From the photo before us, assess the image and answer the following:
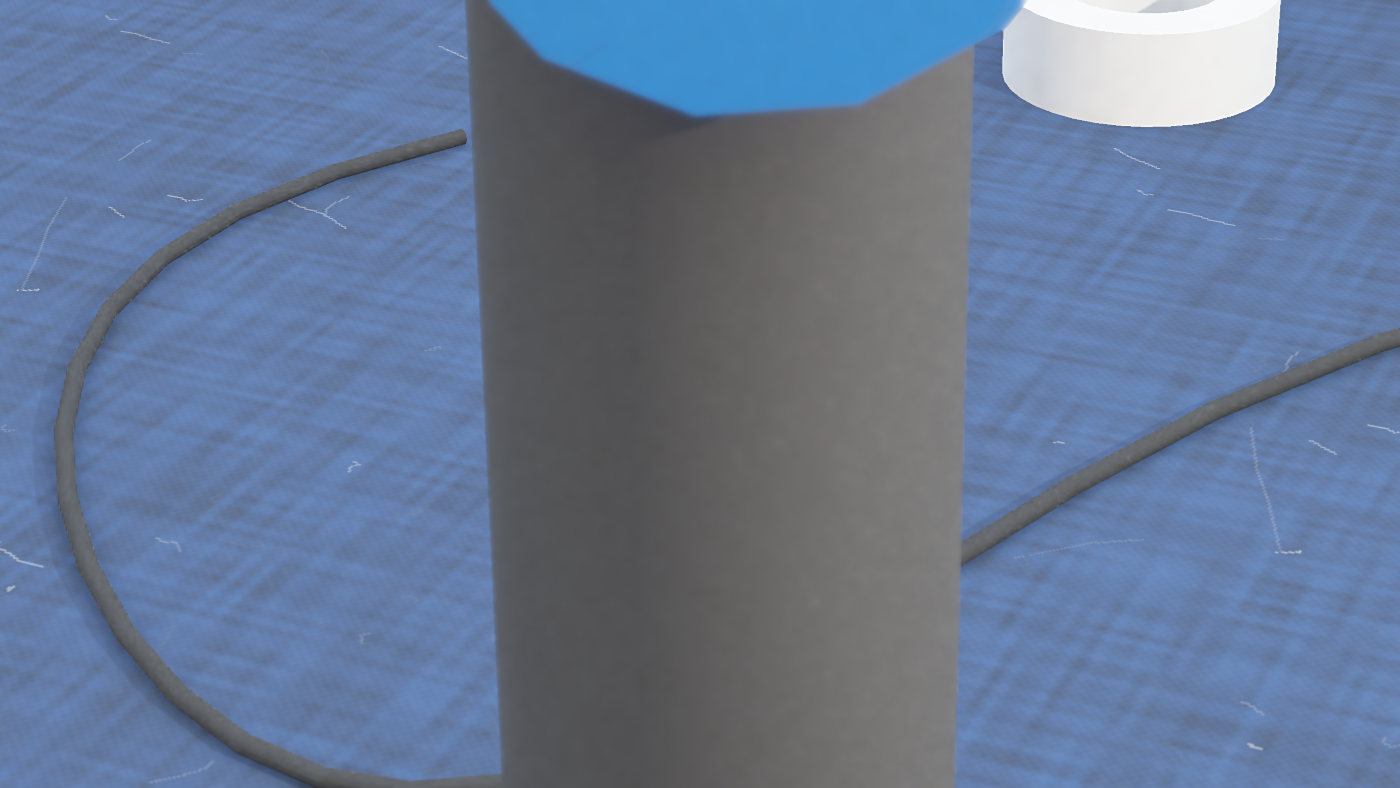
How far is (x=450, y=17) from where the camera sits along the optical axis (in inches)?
28.01

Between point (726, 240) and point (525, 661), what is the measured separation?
0.05 meters

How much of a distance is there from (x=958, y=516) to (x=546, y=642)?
3.8 cm

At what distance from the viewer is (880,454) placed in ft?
0.93

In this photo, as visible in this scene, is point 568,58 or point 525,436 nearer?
point 568,58

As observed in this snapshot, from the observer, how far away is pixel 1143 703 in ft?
1.55

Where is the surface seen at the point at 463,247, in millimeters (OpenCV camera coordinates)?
(-42, -26, 609)

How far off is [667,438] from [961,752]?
0.627ft

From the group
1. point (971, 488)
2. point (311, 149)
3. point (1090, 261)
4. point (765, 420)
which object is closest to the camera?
point (765, 420)

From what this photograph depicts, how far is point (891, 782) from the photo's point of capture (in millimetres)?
301

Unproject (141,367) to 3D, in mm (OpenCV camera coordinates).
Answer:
(-93, -4, 568)

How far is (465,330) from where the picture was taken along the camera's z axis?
1.900 feet

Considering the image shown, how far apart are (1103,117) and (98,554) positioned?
9.22 inches

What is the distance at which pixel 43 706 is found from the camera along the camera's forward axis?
1.558 ft

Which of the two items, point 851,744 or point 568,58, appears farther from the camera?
point 851,744

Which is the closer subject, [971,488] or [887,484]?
[887,484]

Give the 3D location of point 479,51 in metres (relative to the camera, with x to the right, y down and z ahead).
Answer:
(-0.018, -0.028, 0.279)

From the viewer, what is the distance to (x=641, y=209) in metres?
0.27

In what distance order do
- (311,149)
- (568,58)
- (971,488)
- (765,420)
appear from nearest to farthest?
(568,58), (765,420), (971,488), (311,149)

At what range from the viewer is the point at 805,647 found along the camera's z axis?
28.9 centimetres

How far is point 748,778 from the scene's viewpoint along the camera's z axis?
0.966ft

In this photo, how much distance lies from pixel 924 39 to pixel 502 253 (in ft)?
0.15

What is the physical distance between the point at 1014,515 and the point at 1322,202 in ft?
0.45
